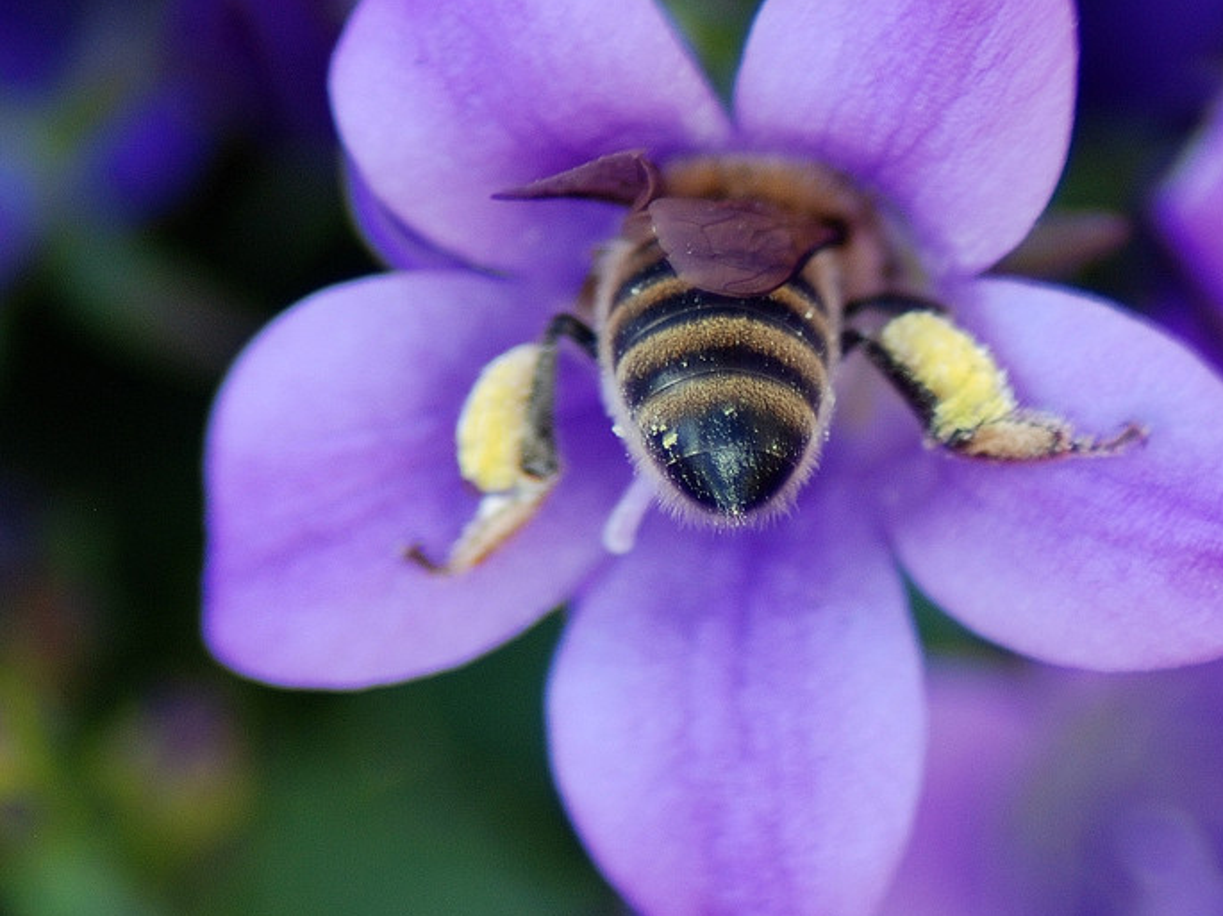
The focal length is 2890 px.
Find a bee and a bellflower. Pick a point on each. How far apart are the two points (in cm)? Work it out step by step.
Bee: pixel (731, 350), depth ≈ 4.9 cm
Bellflower: pixel (795, 607), depth ≈ 5.5 cm
Difference across the image ≈ 0.5 cm
Depth difference = 5.5 - 4.9 = 0.6 cm
Total distance = sqrt(difference across the image^2 + depth difference^2) = sqrt(0.5^2 + 0.6^2) = 0.8 cm
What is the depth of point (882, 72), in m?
0.05
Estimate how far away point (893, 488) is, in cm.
5.7
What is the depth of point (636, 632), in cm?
5.5
